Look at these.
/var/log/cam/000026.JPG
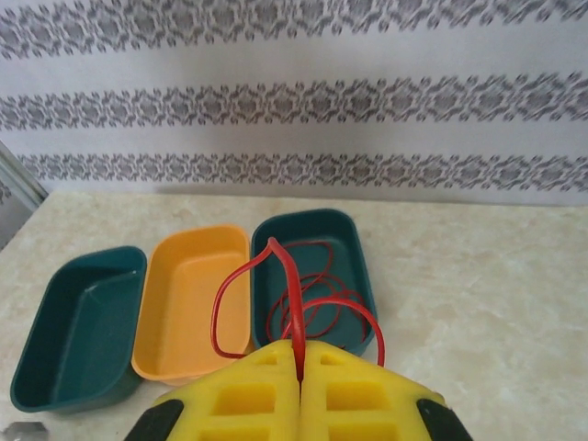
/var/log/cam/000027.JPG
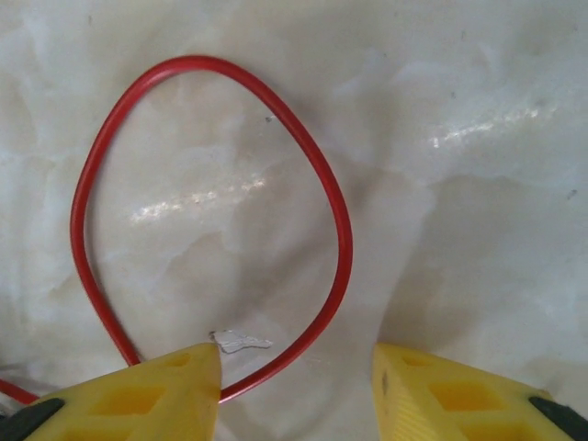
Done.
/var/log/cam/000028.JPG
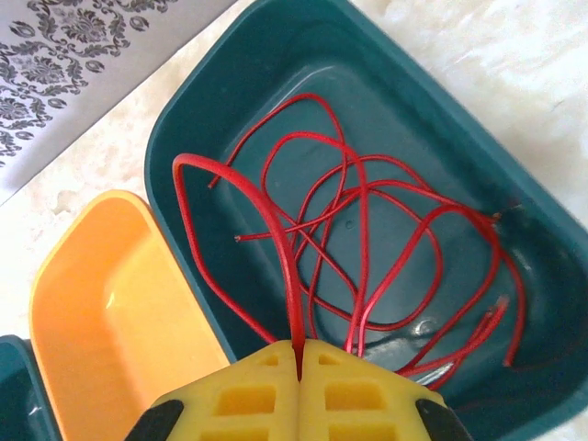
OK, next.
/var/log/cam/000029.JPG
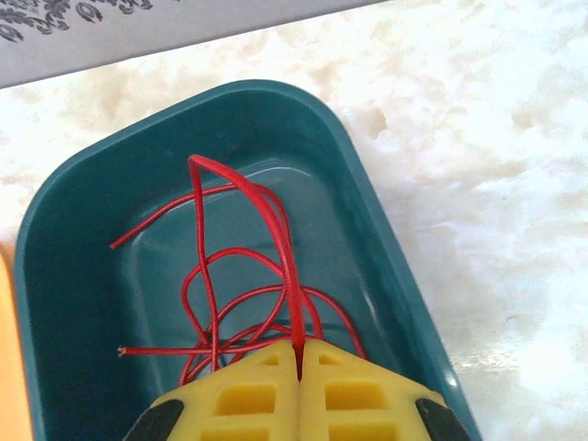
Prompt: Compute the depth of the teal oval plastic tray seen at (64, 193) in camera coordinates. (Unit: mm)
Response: 177 mm

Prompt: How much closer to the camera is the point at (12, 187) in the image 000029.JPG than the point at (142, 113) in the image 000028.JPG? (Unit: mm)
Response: 81 mm

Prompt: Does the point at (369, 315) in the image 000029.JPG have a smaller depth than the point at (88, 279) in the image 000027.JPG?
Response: No

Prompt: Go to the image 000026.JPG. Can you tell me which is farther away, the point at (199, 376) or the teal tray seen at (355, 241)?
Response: The teal tray seen at (355, 241)

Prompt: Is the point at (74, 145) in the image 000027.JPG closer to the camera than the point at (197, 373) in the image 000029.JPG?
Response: Yes

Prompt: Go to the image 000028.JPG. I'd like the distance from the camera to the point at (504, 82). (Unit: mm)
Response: 200 mm

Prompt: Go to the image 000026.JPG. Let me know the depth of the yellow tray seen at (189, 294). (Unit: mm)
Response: 594 mm

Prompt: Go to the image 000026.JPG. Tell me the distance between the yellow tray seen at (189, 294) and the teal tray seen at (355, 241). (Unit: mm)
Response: 283 mm

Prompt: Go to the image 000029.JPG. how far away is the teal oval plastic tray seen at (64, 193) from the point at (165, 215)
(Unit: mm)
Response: 60 mm

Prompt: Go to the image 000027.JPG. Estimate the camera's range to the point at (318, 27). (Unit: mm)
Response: 77 mm

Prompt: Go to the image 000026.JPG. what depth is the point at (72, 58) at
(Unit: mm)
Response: 570 mm

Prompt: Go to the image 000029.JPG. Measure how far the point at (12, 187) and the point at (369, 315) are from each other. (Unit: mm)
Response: 266 mm

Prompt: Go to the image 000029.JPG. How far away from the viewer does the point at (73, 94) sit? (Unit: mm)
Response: 267 mm

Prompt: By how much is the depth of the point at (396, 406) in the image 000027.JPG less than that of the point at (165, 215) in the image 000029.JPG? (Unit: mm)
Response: 153 mm

